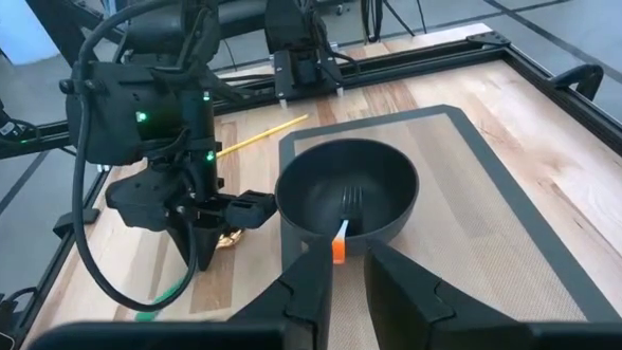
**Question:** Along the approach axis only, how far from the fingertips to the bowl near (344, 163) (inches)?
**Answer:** 12.0 in

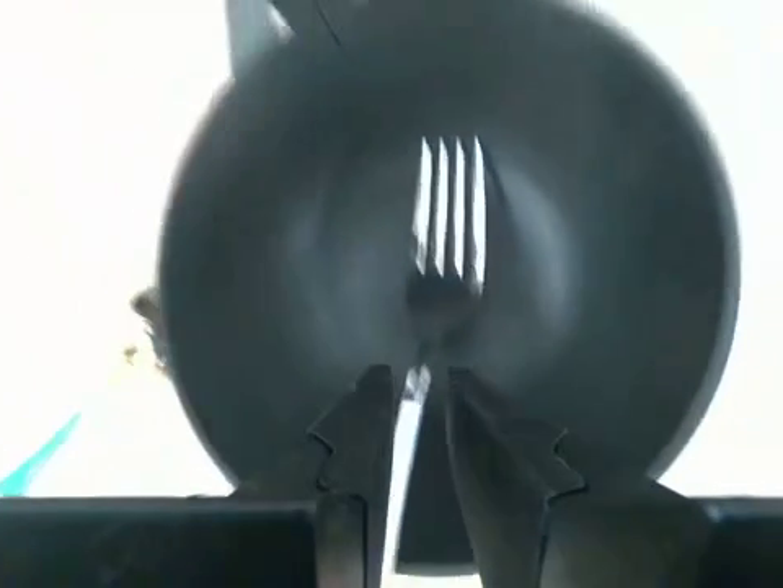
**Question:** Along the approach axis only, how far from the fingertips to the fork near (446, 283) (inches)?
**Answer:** 3.0 in

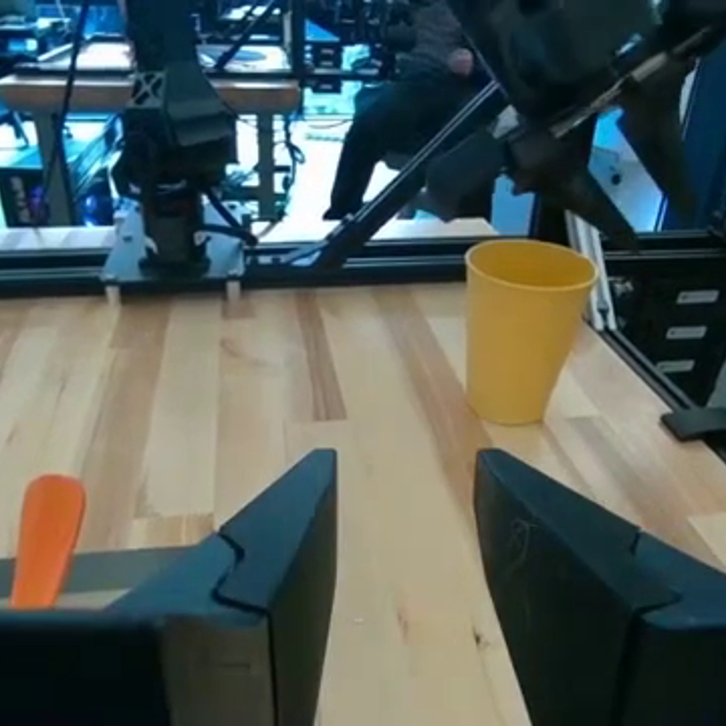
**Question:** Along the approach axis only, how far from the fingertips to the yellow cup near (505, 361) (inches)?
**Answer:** 11.6 in

